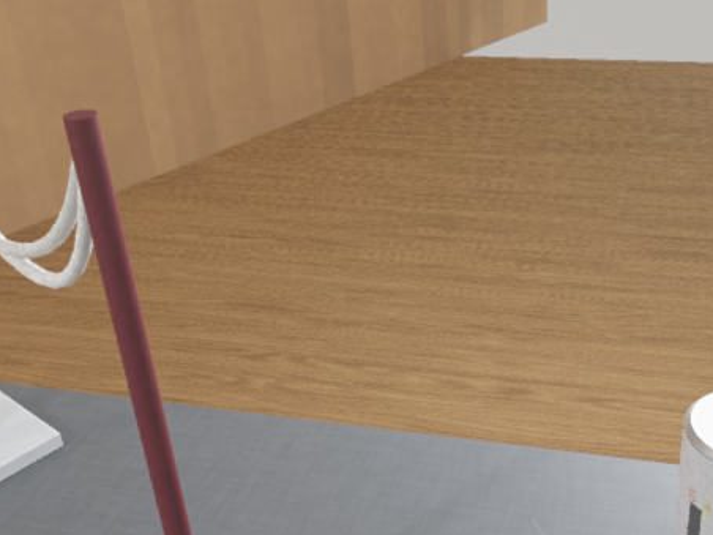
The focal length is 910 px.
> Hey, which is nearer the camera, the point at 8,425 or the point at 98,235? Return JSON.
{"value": "point at 98,235"}
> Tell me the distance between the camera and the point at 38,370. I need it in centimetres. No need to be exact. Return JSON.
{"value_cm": 239}
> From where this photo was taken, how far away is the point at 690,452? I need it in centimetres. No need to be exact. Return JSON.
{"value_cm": 51}
